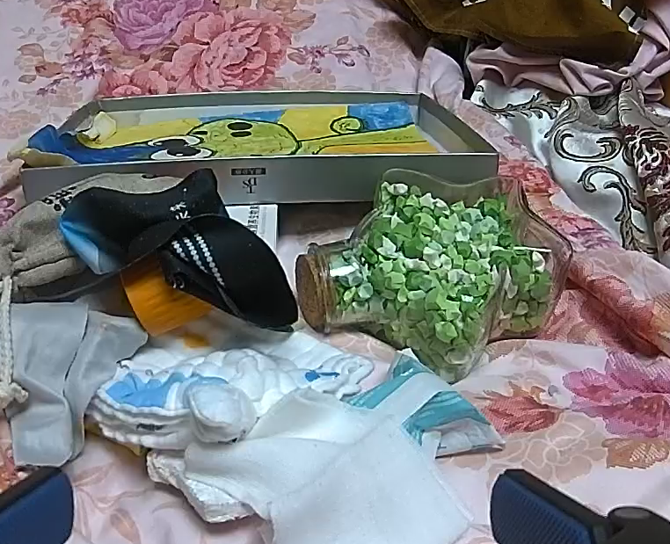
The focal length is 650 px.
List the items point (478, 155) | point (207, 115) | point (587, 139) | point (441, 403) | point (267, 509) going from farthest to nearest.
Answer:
point (207, 115), point (587, 139), point (478, 155), point (441, 403), point (267, 509)

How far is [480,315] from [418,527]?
158 mm

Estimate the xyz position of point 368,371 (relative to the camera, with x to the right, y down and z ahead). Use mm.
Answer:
(17, 48, 318)

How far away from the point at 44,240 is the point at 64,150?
0.233 metres

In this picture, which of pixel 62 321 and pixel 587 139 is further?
pixel 587 139

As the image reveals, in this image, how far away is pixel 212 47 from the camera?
762mm

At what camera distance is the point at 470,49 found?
0.774 m

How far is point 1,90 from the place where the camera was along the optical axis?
2.111ft

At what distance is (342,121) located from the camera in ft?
2.218

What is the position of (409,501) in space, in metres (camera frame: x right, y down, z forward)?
(0.032, 0.095, 0.260)

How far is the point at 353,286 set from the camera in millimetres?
400

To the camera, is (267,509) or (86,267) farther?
(86,267)

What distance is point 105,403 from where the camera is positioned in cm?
29.5

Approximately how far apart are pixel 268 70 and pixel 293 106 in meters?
0.090

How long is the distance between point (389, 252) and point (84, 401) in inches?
8.20

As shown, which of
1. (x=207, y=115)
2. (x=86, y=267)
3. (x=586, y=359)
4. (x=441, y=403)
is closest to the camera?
(x=441, y=403)

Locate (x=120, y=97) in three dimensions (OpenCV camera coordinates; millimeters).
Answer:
(-228, -192, 662)

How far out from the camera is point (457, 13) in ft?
2.538

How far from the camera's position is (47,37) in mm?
713

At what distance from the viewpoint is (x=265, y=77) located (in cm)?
74.8

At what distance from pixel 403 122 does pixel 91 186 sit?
0.405 metres

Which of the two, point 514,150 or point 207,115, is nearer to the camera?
point 514,150

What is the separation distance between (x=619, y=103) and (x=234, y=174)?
38.2 centimetres
